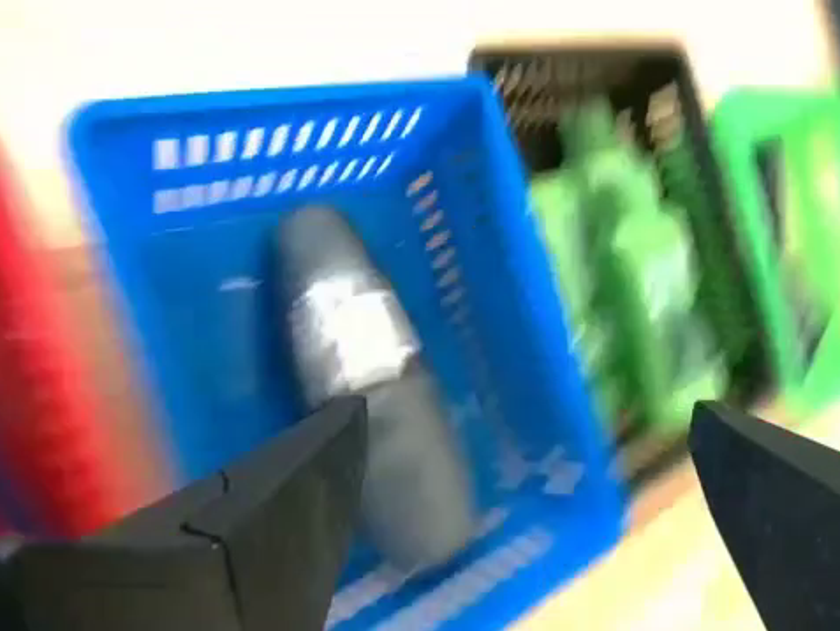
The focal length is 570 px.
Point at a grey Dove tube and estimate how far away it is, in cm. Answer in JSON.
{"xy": [356, 344], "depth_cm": 16.1}
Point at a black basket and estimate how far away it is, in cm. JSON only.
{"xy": [548, 78], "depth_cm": 20.7}
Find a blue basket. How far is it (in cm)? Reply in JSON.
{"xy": [199, 164], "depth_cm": 14.6}
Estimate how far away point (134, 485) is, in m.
0.158
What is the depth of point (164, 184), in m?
0.147
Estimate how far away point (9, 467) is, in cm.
13.9
